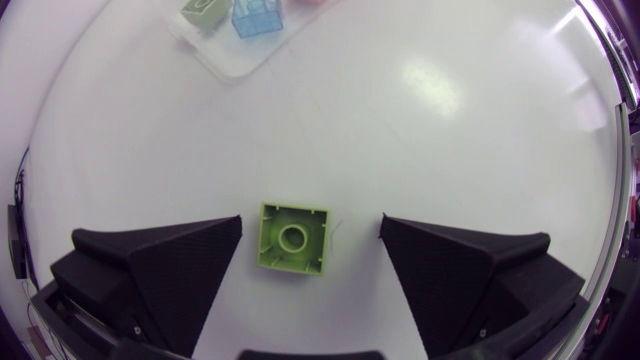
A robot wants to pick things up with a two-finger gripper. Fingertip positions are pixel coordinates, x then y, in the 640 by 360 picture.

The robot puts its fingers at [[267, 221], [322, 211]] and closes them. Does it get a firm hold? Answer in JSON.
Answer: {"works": false, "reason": "too_narrow"}

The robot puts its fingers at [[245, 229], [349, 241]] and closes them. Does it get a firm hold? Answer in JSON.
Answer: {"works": true}

